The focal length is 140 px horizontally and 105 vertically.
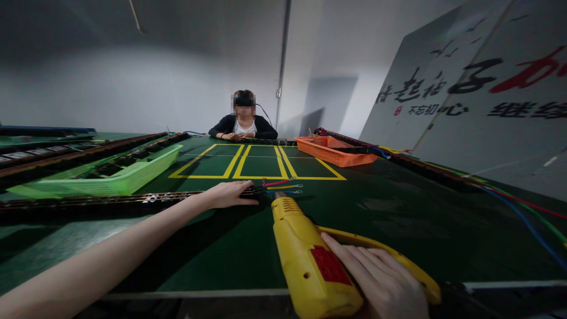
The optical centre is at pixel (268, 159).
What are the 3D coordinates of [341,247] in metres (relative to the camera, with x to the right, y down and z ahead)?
(0.093, 0.149, 0.181)

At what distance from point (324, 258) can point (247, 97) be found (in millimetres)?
1358

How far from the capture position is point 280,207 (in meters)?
0.277

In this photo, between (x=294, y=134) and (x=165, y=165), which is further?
(x=294, y=134)

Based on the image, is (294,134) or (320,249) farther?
(294,134)

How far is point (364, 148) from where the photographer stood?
1.638 ft

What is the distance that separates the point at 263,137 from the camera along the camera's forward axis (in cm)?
129.1

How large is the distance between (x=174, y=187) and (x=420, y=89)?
1777mm

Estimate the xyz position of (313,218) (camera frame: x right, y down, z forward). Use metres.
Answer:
(0.098, 0.171, 0.310)

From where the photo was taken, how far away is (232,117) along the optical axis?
128.4cm

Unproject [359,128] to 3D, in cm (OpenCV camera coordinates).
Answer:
(228.9, -104.9, 357.9)

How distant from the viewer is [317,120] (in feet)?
9.653

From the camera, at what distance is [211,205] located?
27.7 centimetres

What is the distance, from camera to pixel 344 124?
10.809 ft

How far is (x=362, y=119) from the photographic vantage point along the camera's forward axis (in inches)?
134.47

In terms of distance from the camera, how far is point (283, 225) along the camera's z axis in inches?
9.02

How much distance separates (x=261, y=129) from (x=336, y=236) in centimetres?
120.4

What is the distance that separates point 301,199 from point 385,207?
0.215m

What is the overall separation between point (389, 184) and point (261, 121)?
109.1cm

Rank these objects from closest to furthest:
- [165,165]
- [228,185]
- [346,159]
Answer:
[228,185]
[165,165]
[346,159]

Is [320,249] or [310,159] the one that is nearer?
[320,249]

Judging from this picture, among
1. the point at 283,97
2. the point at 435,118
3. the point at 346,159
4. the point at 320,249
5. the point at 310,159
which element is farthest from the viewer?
the point at 283,97

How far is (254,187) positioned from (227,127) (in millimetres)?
1134
